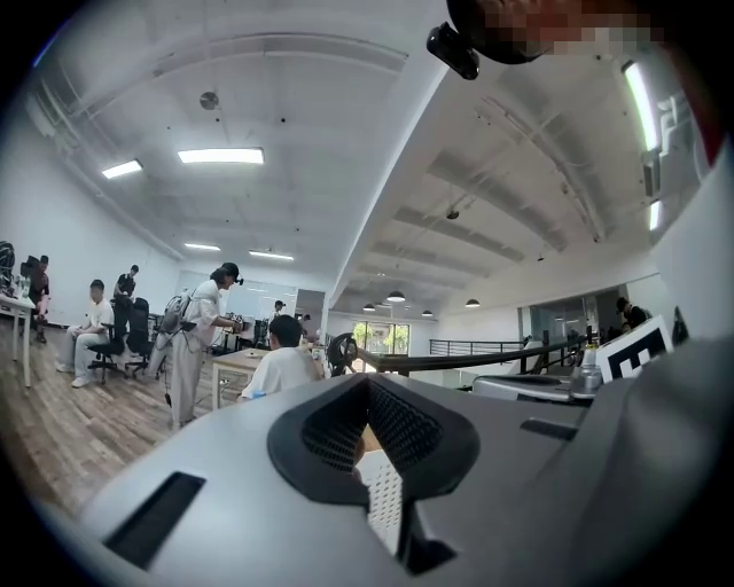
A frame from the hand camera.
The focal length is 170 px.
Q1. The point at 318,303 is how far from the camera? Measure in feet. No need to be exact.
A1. Roughly 18 ft from the viewpoint.

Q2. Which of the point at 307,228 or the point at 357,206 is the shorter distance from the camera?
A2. The nearer one is the point at 357,206.

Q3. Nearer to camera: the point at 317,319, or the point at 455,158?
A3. I'd say the point at 455,158.

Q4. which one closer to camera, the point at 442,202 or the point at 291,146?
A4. The point at 291,146 is closer.

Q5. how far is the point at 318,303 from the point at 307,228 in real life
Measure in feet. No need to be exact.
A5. Somewhere around 8 ft.

